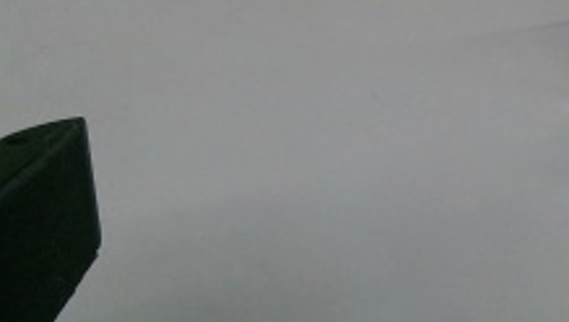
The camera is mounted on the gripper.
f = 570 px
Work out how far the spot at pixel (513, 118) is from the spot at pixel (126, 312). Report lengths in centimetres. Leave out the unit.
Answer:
17
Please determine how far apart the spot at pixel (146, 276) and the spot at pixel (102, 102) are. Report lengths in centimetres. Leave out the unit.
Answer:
7
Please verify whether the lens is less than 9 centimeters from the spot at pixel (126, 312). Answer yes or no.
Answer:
no
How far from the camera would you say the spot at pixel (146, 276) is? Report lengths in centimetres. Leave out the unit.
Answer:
18
